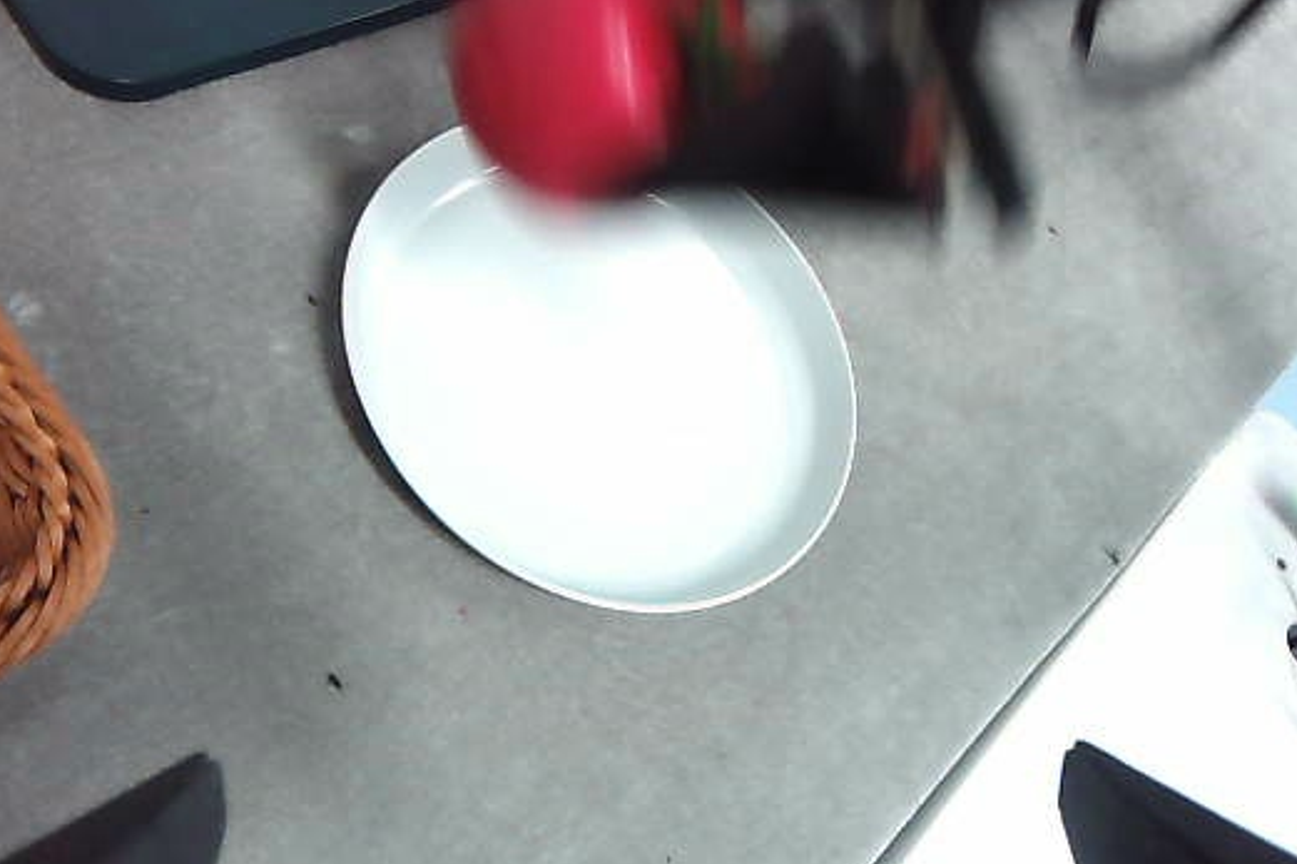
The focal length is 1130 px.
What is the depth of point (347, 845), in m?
0.309
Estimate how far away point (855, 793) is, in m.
0.382
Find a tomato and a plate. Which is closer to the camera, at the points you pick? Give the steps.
Tomato: pixel (571, 46), depth ≈ 21.1 cm
Plate: pixel (578, 481), depth ≈ 37.5 cm
Compare the depths: 21.1 < 37.5
Closer: tomato
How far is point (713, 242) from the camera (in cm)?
43.3
